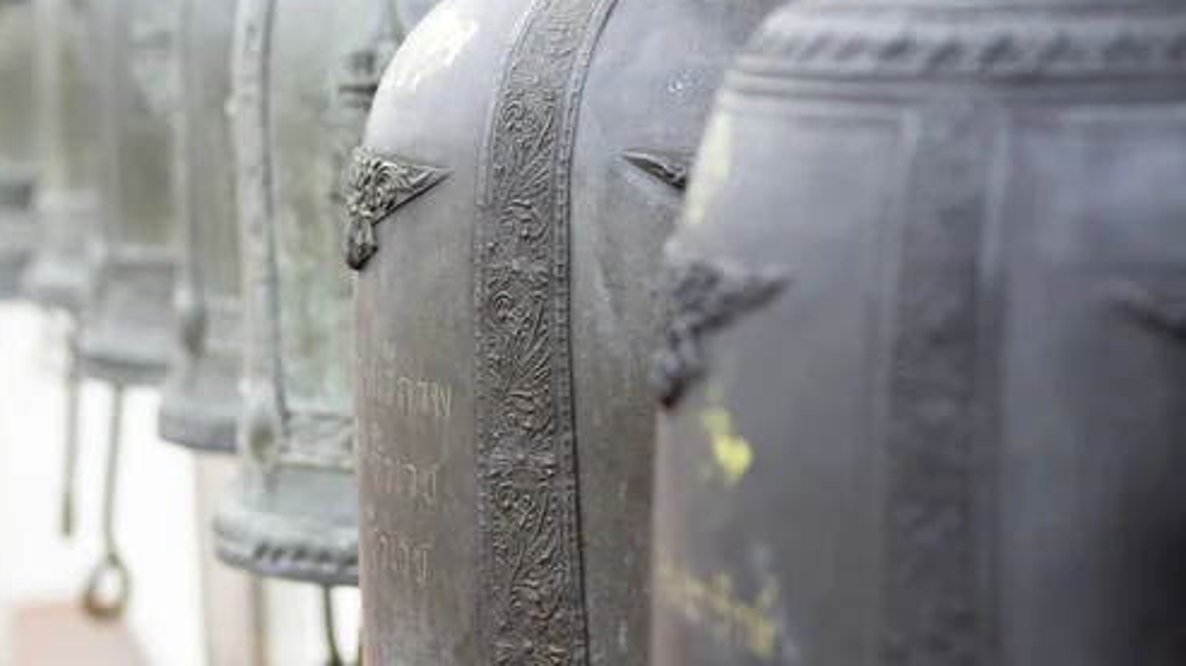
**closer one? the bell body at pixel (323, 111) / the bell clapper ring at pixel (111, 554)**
The bell body is the nearer one.

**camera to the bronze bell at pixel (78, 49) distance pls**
Depth: 414 centimetres.

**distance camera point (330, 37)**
About 326 centimetres from the camera.

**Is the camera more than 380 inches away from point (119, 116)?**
no

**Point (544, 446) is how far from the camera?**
Point (544, 446) sits about 278 centimetres away.

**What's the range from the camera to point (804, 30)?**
It's 239 centimetres away.

